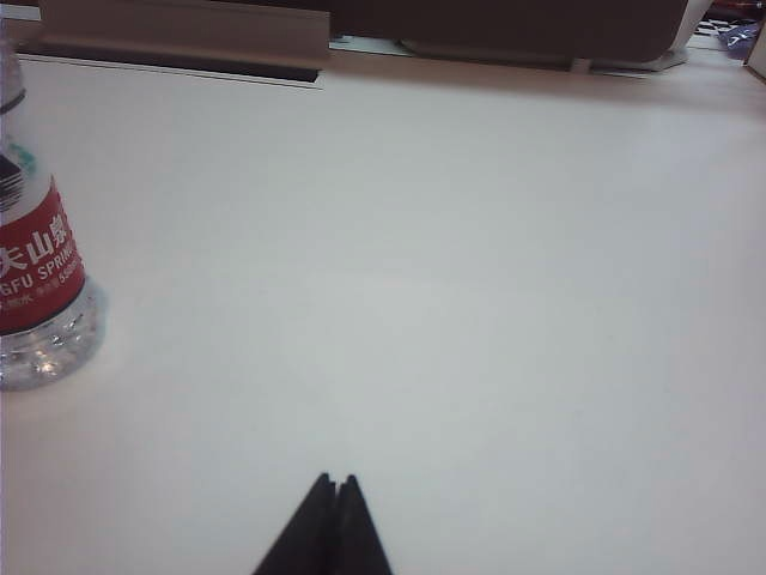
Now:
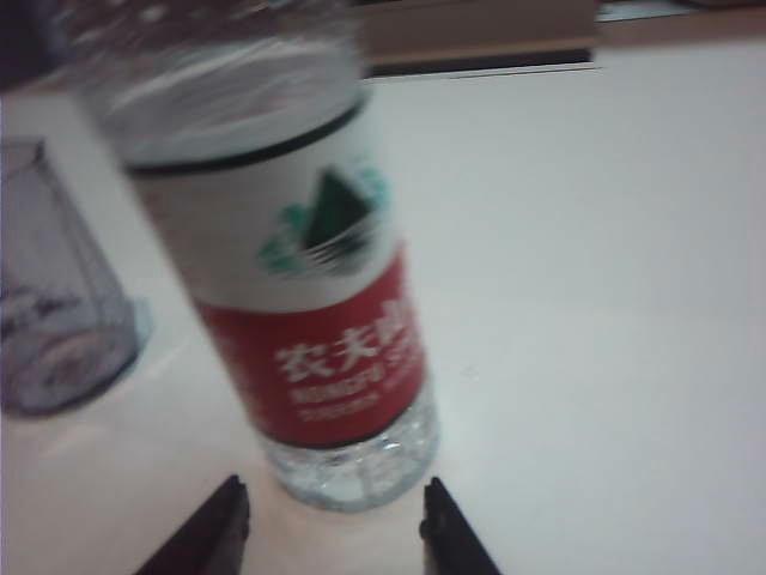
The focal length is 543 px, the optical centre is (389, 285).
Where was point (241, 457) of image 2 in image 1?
out of view
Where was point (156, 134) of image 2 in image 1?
out of view
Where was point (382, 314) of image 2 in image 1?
[31, 241]
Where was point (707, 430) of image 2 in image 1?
[282, 332]
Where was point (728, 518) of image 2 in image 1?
[272, 376]
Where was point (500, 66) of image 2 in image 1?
[244, 73]
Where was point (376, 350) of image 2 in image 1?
[26, 265]
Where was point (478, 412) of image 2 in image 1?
[136, 327]
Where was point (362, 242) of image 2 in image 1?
[10, 191]
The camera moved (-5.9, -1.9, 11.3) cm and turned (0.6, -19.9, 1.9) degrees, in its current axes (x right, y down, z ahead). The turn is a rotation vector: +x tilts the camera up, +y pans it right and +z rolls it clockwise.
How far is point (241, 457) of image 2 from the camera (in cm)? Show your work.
Match in image 1: out of view, so can't triangulate
Depth ~ 20.2 cm
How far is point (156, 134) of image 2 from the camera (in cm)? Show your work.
Match in image 1: out of view, so can't triangulate
Depth ~ 10.7 cm
